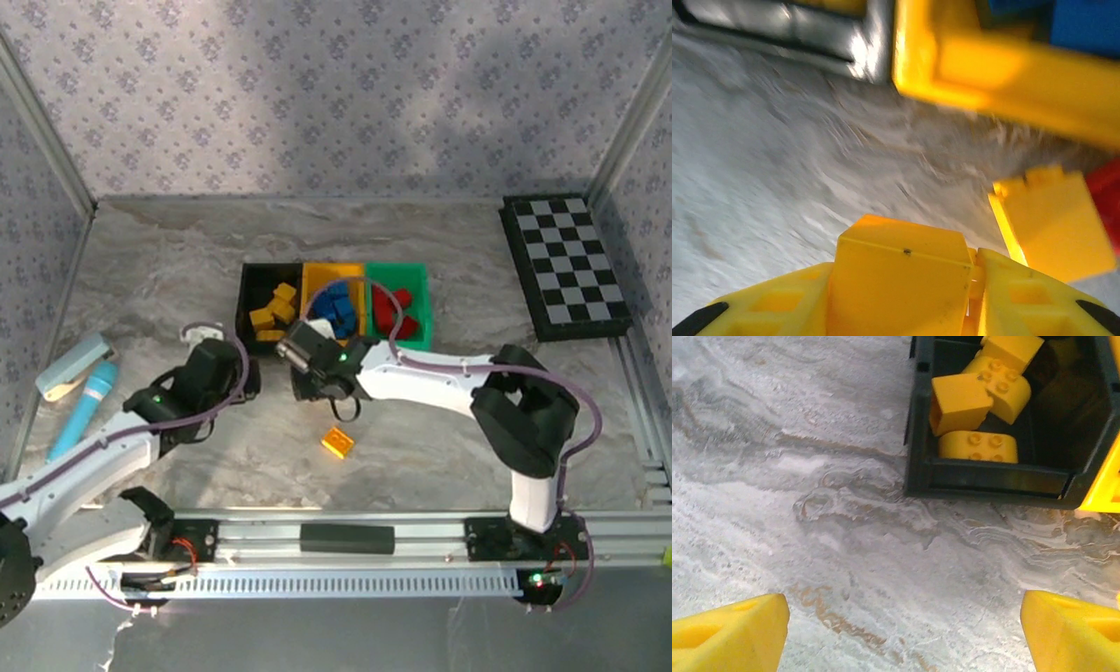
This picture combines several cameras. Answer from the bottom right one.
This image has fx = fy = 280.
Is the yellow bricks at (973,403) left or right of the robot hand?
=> right
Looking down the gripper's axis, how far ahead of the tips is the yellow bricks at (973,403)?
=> approximately 0.143 meters
